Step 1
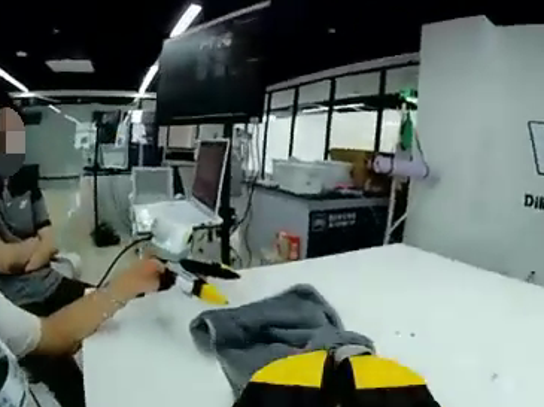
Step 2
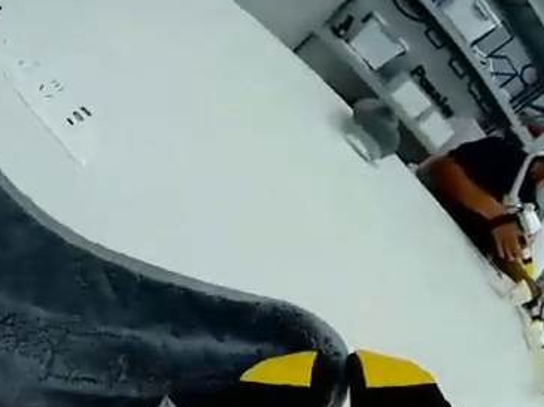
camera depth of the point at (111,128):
0.8 feet
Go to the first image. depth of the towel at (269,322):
1.8 feet
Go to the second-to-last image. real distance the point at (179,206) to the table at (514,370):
3.6 feet
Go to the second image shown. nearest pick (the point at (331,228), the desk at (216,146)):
the desk at (216,146)
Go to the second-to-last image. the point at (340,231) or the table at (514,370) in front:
the table at (514,370)
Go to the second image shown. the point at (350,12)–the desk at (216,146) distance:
7.0 feet
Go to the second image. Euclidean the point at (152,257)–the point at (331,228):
0.7 feet
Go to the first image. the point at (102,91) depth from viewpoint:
21.0 feet
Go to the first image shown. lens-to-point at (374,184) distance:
9.5 feet
